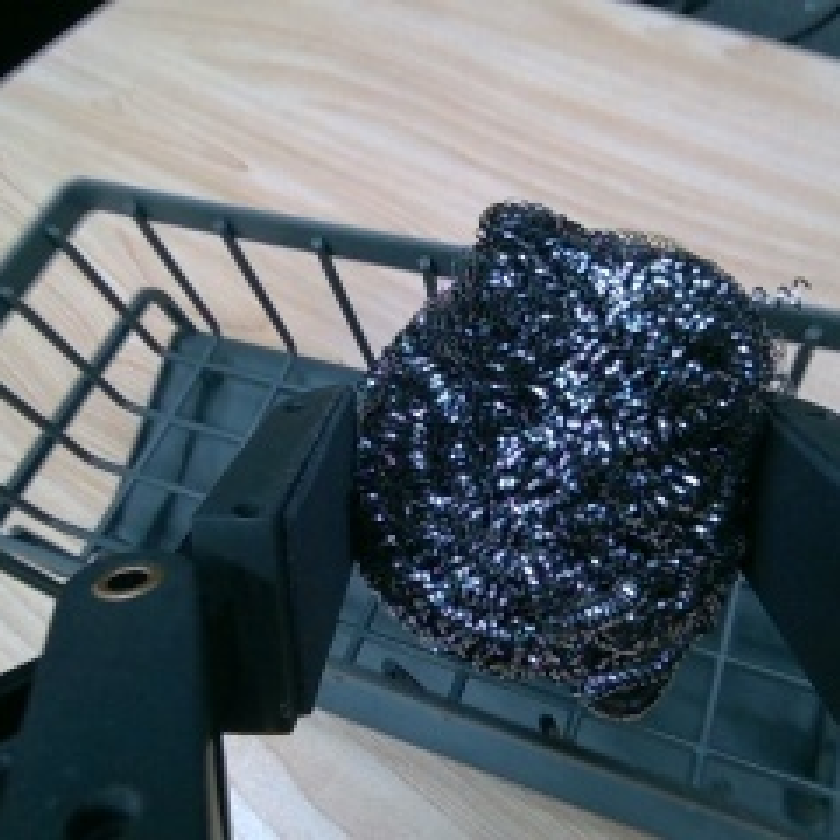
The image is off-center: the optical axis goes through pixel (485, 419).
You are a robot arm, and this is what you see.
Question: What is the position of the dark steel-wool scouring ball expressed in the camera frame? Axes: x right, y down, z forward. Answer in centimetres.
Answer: 1.0, -0.4, 8.9

